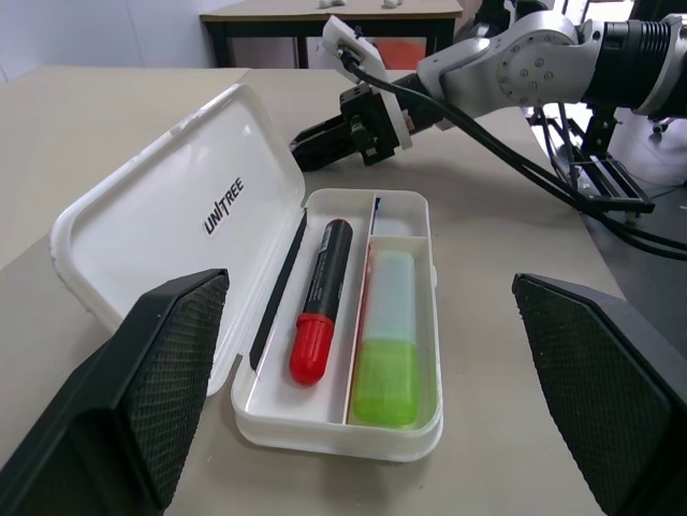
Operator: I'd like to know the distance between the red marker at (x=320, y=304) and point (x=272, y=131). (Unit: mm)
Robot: About 125 mm.
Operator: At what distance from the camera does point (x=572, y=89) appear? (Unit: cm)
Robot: About 28.9 cm.
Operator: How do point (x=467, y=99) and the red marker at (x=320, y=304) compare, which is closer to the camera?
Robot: The red marker at (x=320, y=304).
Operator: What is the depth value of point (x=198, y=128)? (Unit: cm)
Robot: About 20.2 cm.
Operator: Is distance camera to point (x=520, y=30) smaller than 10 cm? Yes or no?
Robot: No.
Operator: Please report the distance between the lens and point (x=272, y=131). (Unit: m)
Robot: About 0.269 m.
